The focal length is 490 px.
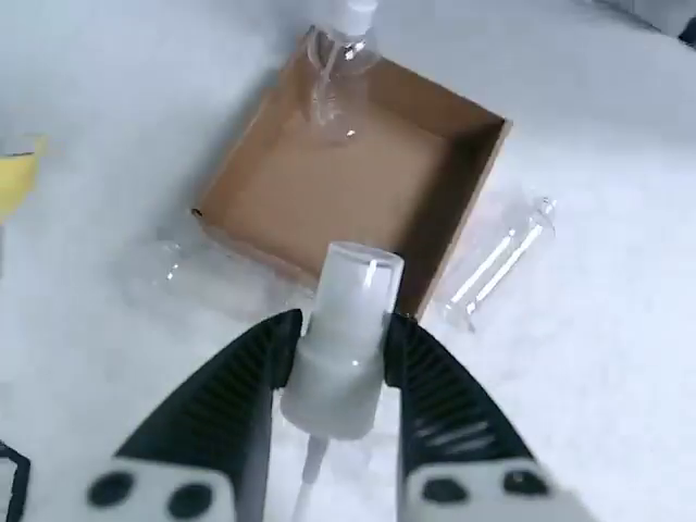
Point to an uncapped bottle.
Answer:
(495,260)

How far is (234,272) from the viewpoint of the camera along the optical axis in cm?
33.2

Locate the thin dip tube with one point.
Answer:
(310, 471)

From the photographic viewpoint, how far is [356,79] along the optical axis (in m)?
0.295

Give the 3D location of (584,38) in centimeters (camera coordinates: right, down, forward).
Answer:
(18.6, -18.3, 40.3)

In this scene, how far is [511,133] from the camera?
0.377 m

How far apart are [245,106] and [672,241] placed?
1.089 ft

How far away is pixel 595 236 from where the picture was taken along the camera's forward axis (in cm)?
36.1

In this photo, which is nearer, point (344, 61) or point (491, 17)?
point (344, 61)

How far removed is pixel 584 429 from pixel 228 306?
25.0 centimetres

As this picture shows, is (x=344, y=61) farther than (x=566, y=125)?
No

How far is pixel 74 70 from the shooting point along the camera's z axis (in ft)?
1.172

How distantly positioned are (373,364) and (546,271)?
0.261 m

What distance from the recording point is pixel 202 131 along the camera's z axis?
35.5 centimetres

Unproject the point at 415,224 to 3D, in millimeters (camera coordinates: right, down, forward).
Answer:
(42, -27, 352)

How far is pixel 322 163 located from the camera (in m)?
0.358

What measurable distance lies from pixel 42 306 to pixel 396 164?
0.841ft

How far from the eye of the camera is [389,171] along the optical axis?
36.1cm
